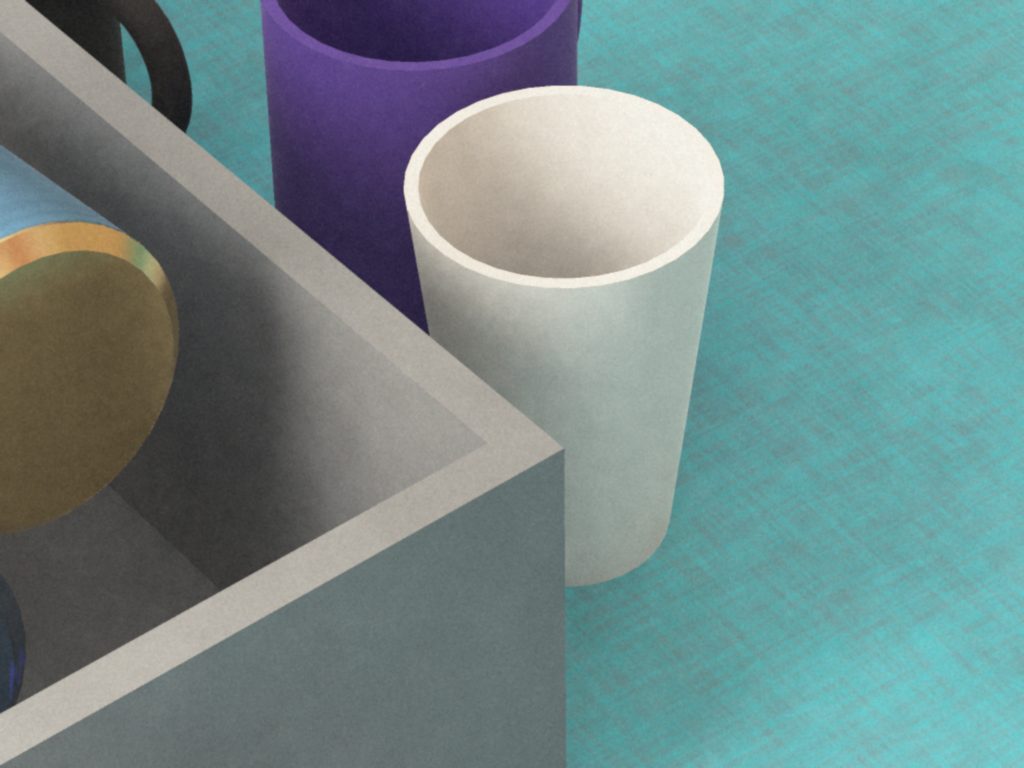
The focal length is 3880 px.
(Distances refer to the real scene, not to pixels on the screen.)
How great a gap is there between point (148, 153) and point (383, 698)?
0.135 metres

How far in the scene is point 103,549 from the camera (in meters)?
0.882

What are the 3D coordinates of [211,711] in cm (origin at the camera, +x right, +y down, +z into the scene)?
(-5.5, 6.0, 70.7)

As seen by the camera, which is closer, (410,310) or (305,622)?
(305,622)

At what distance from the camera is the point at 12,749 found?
0.679 m

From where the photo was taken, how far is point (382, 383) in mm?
760

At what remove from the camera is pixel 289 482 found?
32.14 inches

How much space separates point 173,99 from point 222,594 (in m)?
0.255

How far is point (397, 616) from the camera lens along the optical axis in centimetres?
72.8

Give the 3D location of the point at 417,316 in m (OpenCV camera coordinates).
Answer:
(-0.022, -0.016, 0.897)

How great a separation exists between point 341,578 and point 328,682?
0.025m

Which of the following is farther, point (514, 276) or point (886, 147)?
point (886, 147)

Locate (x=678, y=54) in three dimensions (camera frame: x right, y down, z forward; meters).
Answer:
(0.044, -0.087, 1.022)

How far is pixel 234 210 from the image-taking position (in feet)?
2.585

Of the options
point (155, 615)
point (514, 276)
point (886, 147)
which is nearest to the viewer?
point (514, 276)

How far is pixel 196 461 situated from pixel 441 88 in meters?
0.098

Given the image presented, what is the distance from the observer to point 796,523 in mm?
890

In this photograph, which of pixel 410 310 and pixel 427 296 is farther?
pixel 410 310

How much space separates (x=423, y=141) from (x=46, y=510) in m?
0.136

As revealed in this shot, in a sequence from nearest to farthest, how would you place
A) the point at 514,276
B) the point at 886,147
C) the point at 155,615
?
1. the point at 514,276
2. the point at 155,615
3. the point at 886,147

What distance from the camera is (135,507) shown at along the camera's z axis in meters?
0.891

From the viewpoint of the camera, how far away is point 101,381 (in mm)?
748

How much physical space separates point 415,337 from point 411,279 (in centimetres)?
13.2
